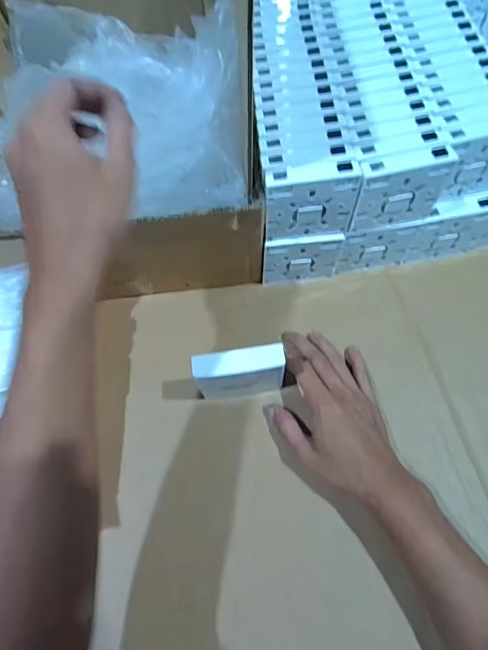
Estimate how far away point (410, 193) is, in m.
0.39
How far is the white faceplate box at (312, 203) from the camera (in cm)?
39.9
